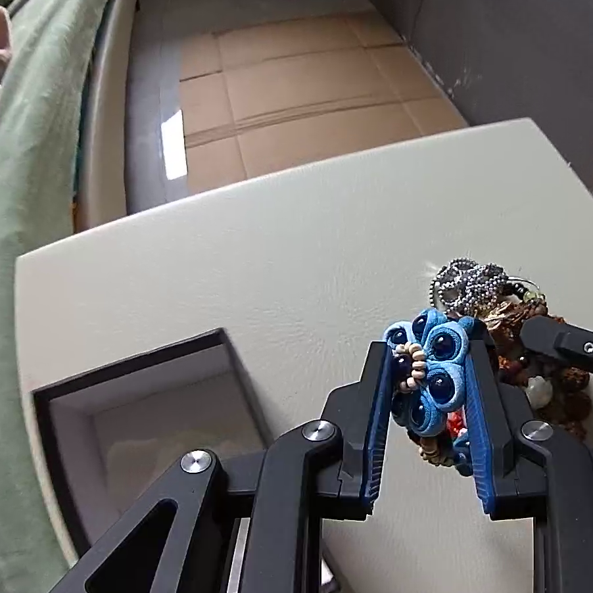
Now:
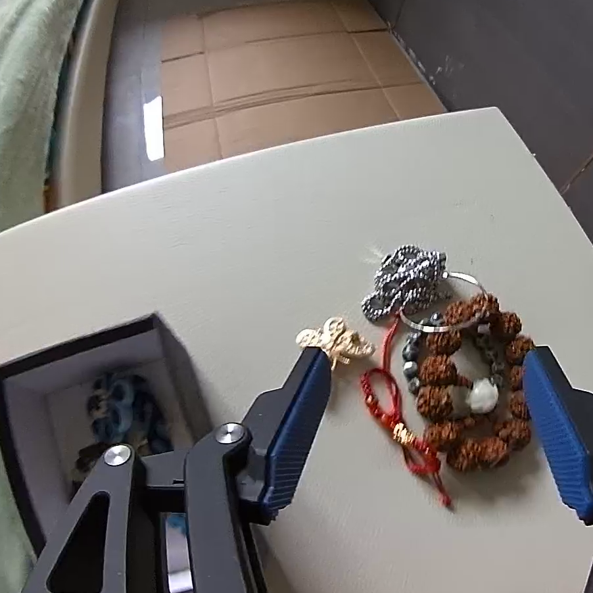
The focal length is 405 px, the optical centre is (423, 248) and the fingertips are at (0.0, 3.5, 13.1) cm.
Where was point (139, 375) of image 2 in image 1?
[198, 391]
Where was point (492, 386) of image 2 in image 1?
[548, 386]
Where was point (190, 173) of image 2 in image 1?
[228, 190]
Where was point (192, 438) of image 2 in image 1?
[263, 444]
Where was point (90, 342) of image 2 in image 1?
[150, 360]
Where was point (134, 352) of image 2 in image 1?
[196, 369]
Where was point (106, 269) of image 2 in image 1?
[152, 287]
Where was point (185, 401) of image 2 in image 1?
[254, 412]
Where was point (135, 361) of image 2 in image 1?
[196, 377]
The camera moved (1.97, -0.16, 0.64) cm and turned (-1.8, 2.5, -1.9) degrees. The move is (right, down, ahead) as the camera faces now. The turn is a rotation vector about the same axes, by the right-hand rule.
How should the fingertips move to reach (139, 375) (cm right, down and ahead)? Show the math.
In image 1: (198, 391)
Lens distortion: too large to triangulate
Depth by eye: about 16.7 cm
Right of the camera: about -14.9 cm
Down from the camera: about 6.6 cm
Offset = (right, down, depth) - fingertips = (-14.9, 6.6, 16.7) - (0.0, 3.5, 13.1) = (-14.9, 3.1, 3.6) cm
Between the fingers? no
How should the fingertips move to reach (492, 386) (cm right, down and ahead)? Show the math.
In image 1: (548, 386)
Lens distortion: too large to triangulate
Depth by eye: about 20.7 cm
Right of the camera: about 3.7 cm
Down from the camera: about 7.4 cm
Offset = (right, down, depth) - fingertips = (3.7, 7.4, 20.7) - (0.0, 3.5, 13.1) = (3.7, 3.9, 7.6) cm
Between the fingers? no
